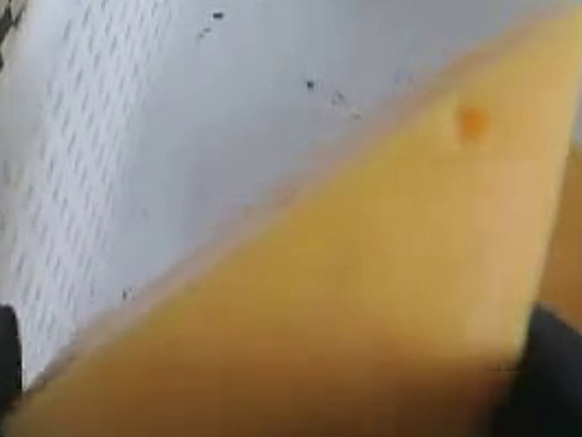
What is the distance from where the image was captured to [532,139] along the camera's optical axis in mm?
109

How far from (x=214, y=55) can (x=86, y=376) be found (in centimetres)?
18.7

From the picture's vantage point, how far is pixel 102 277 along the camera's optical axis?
0.825ft

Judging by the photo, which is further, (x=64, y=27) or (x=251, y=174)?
(x=251, y=174)

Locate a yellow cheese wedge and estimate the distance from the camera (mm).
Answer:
[343, 343], 105 mm

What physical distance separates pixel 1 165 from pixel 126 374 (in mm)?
80

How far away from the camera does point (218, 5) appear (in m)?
0.29

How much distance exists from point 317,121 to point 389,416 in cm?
17.3

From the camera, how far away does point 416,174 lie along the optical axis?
10.5 cm

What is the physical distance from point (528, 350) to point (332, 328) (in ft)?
0.07

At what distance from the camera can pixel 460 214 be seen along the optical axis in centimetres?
10.6

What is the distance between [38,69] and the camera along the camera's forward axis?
7.22 inches

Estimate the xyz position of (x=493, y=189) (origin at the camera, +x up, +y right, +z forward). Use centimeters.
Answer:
(0.3, 2.0, 10.6)

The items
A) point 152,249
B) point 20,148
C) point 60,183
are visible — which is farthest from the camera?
point 152,249

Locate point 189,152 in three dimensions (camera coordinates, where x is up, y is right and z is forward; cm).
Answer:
(1.6, -2.5, 26.9)

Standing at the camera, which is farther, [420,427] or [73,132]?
[73,132]

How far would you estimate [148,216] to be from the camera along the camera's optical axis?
0.26 metres

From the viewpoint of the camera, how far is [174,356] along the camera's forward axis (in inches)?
4.10
